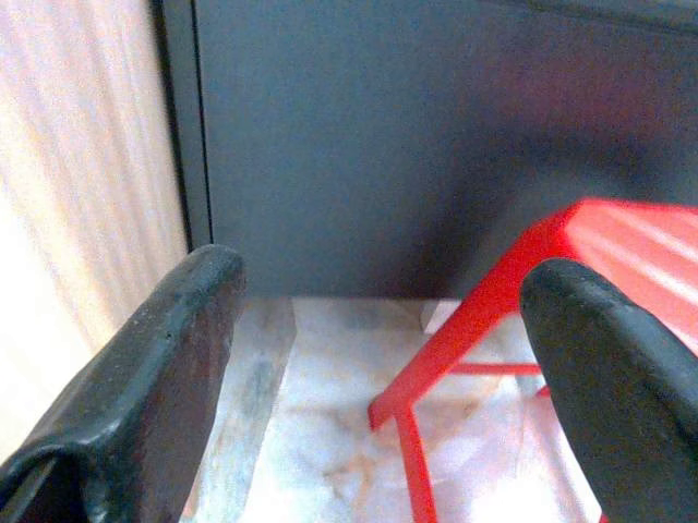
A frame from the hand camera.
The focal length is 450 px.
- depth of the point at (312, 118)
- Approximately 33.7cm.
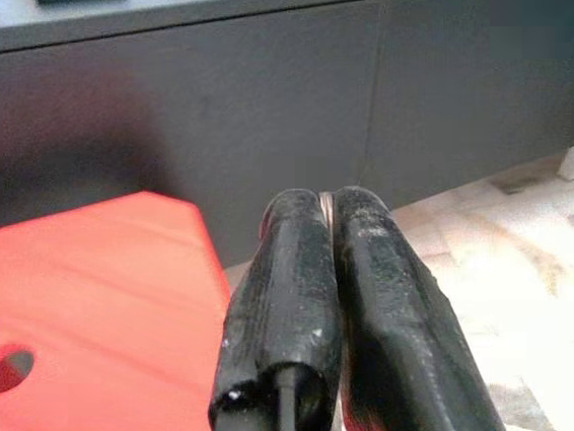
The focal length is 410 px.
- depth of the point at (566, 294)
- Approximately 84.3cm.
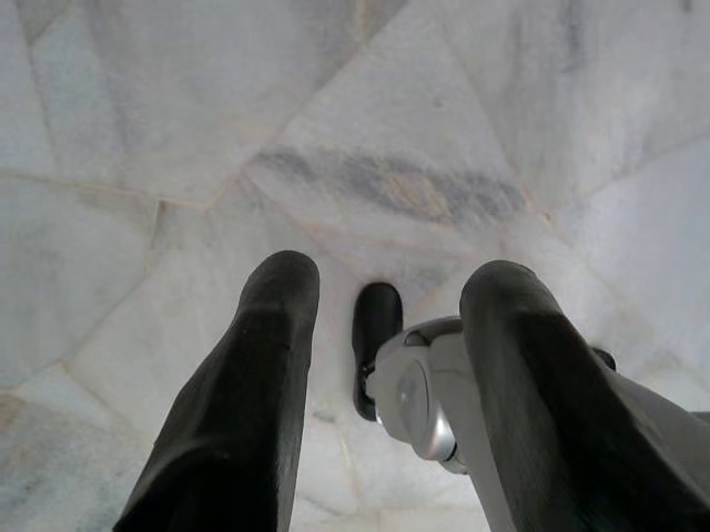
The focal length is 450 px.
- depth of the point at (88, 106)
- Approximately 62.6cm.
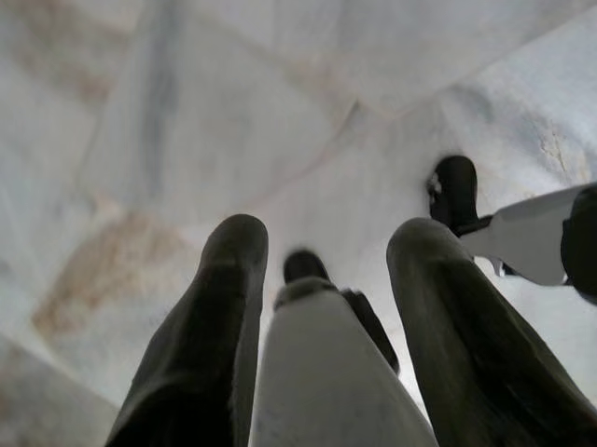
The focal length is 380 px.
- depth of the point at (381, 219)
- Approximately 61.6cm.
